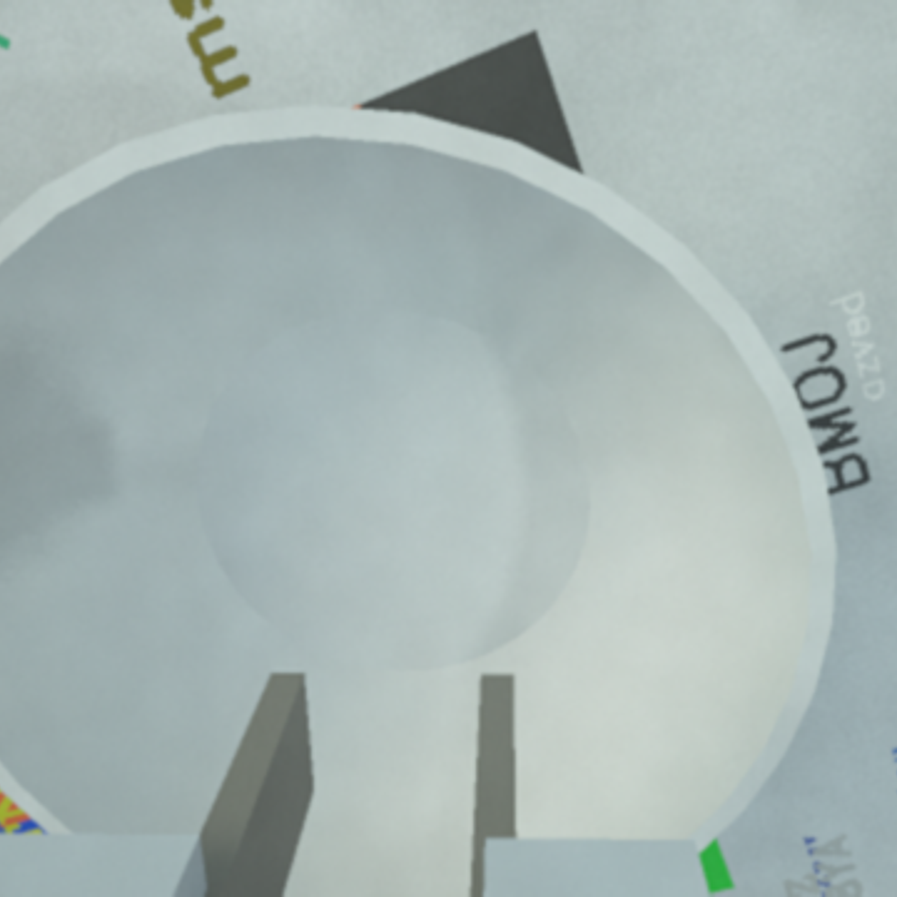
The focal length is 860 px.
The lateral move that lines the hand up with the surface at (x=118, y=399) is 5 cm left.
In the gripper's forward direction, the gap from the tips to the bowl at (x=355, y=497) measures 6 cm.
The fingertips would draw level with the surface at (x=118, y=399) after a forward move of 6 cm.
